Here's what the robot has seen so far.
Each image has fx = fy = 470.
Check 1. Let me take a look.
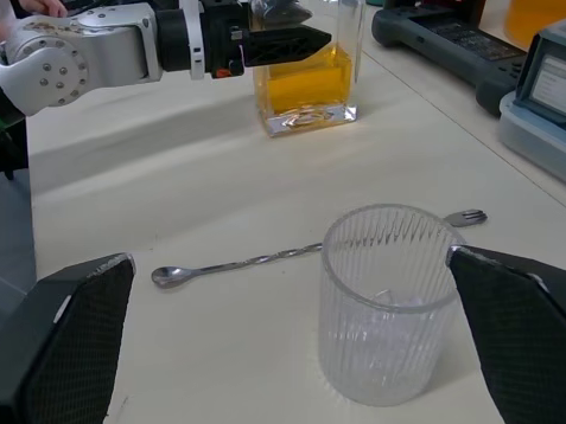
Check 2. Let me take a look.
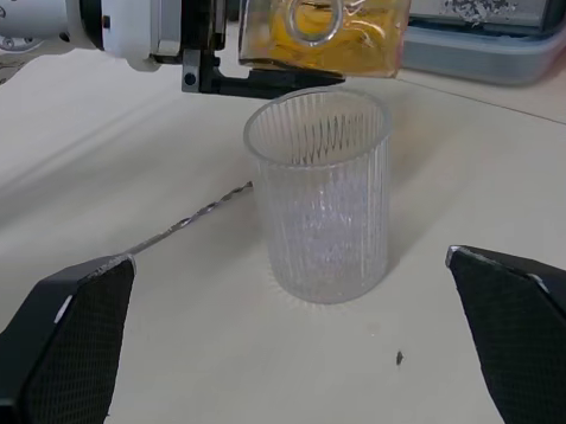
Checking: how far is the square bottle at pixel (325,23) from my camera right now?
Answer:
8.5 inches
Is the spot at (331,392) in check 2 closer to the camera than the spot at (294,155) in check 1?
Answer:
Yes
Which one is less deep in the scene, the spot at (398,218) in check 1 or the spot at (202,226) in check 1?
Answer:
The spot at (398,218) in check 1
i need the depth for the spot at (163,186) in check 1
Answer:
15.9 inches
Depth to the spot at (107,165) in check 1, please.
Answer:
16.7 inches
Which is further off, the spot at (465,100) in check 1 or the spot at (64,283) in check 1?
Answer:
The spot at (465,100) in check 1
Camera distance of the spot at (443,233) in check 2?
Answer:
11.1 inches
